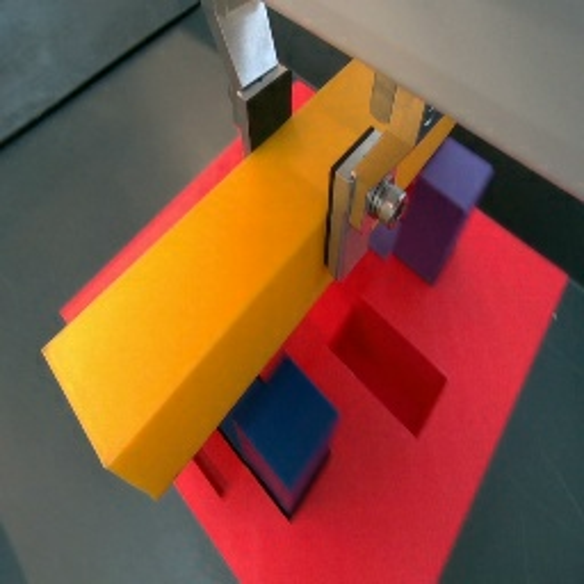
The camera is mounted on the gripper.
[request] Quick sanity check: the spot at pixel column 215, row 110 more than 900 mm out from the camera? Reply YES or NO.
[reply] NO
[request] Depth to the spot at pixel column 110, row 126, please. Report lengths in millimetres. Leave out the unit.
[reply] 365
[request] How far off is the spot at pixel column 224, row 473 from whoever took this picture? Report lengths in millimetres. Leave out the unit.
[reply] 191
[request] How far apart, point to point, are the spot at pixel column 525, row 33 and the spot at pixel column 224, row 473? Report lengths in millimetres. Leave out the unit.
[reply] 187
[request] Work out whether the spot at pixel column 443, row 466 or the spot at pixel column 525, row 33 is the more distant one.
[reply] spot at pixel column 443, row 466
